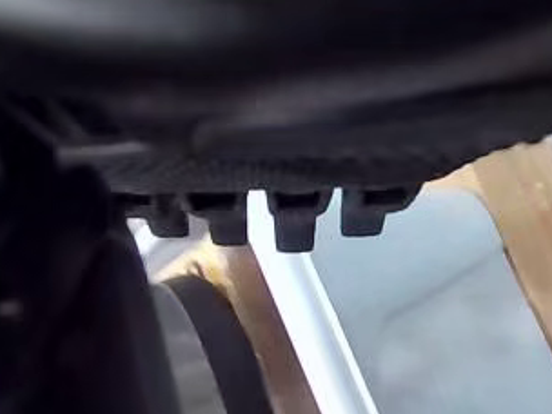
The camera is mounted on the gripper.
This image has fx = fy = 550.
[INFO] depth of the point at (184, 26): 4.9cm
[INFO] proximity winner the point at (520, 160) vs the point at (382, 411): the point at (382, 411)
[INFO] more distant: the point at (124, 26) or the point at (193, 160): the point at (193, 160)
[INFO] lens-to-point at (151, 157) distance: 6.6cm
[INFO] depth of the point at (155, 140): 6.2cm
